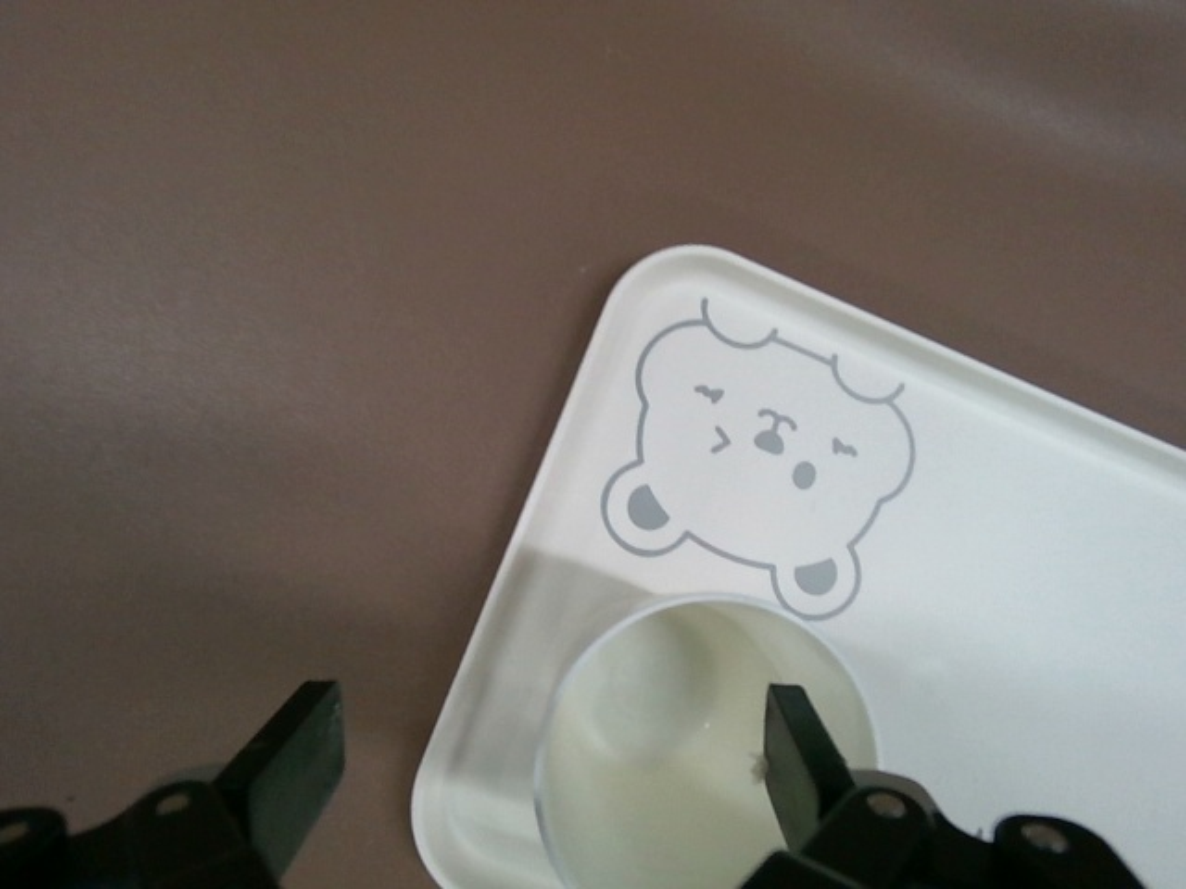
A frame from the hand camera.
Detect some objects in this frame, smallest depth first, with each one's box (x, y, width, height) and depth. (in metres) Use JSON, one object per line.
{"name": "white cup", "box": [534, 596, 343, 293], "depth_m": 0.226}
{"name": "white tray", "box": [413, 246, 773, 643], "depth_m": 0.254}

